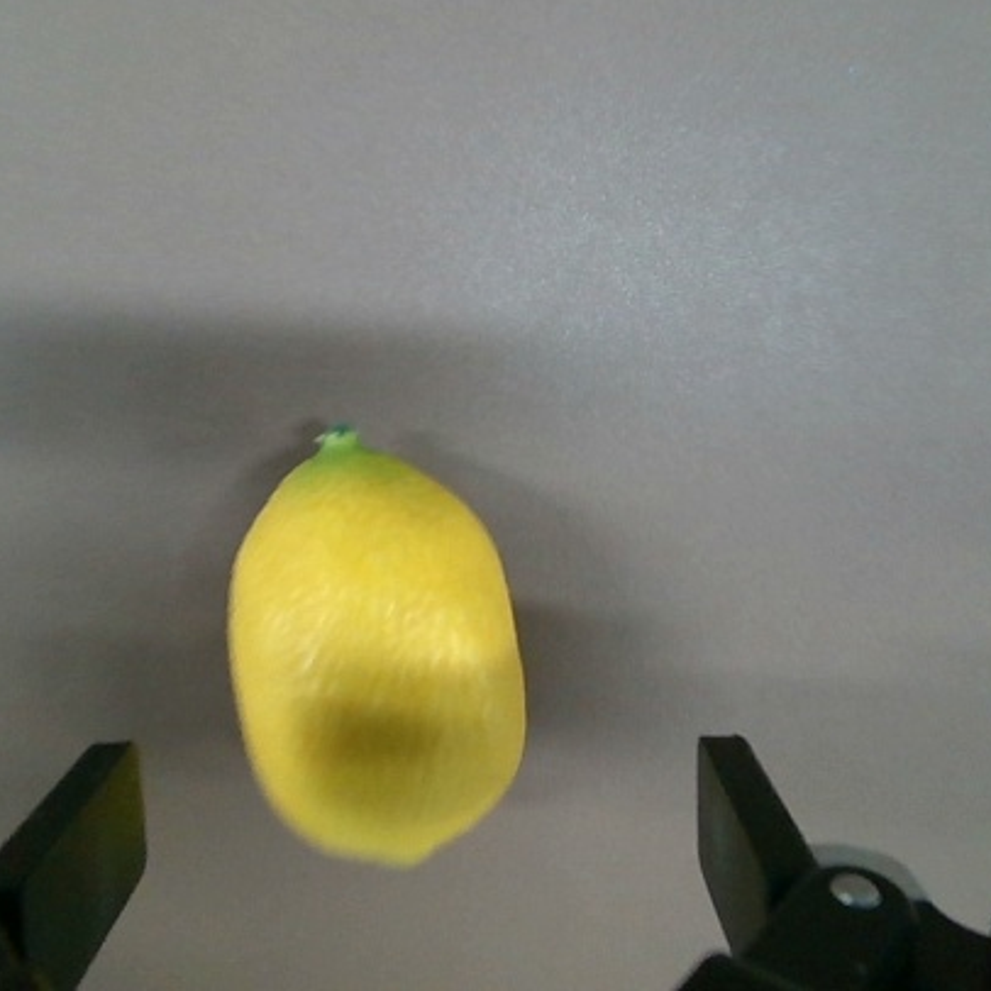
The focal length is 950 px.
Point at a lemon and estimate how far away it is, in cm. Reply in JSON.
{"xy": [372, 626], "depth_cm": 18.2}
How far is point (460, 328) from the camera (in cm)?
22.5
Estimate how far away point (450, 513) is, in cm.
20.3
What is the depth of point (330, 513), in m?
0.193
